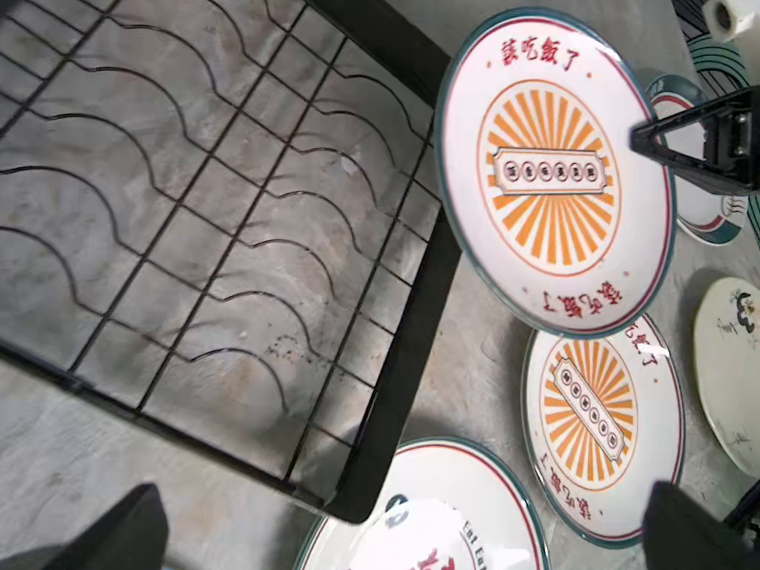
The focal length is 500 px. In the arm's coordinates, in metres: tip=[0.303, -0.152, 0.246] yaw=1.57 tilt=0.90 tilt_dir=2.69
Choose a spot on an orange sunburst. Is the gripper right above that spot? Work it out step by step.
Orange sunburst: at (548, 177)
Where the gripper would land: (214, 422)
Offset right in the image ~ 0.170 m
Offset up in the image ~ 0.136 m
Image right, in the arm's axes = (cos(yaw), sin(yaw)) = (cos(1.57), sin(1.57)) = (0.001, 1.000)
Image up, in the arm's axes = (-sin(yaw), cos(yaw)) = (-1.000, 0.001)
Move = offset right * image right + offset up * image up = 0.170 * (0.001, 1.000) + 0.136 * (-1.000, 0.001) = (-0.136, 0.170) m
Goal = tip + move = (0.303, -0.152) + (-0.136, 0.170) = (0.167, 0.018) m
Length of the move = sqrt((-0.136)**2 + 0.170**2) = 0.218 m
Lined up (within 0.02 m)? 0.218 >= 0.02, so no
